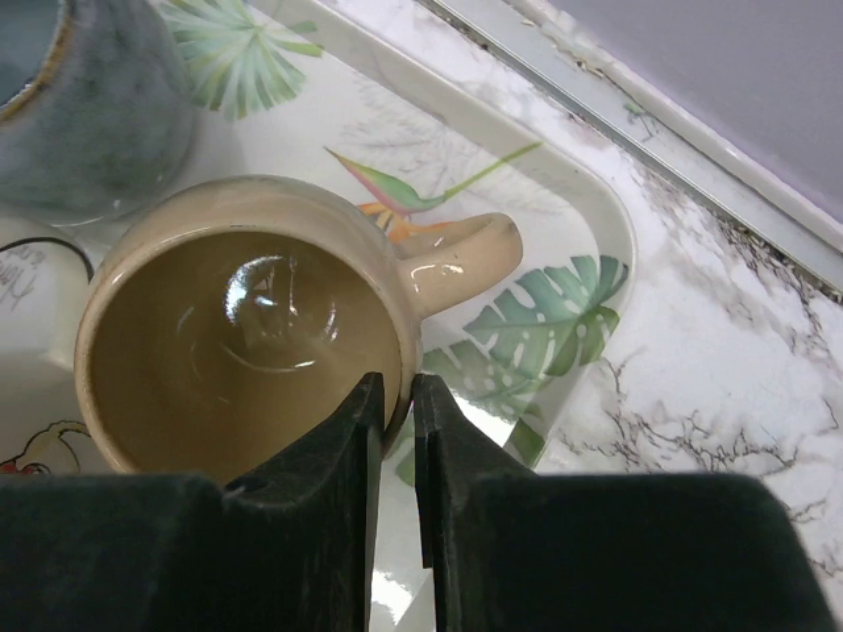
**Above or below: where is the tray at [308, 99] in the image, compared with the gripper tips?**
above

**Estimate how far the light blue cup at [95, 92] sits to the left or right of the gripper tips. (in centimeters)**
left: 9 centimeters

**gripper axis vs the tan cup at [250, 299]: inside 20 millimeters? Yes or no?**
no

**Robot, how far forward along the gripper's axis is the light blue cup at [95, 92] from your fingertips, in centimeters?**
roughly 7 centimeters

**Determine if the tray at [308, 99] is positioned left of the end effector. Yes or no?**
yes

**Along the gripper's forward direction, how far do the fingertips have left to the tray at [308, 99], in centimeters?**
roughly 14 centimeters

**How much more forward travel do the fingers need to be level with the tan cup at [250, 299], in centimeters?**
roughly 3 centimeters

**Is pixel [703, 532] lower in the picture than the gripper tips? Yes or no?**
yes

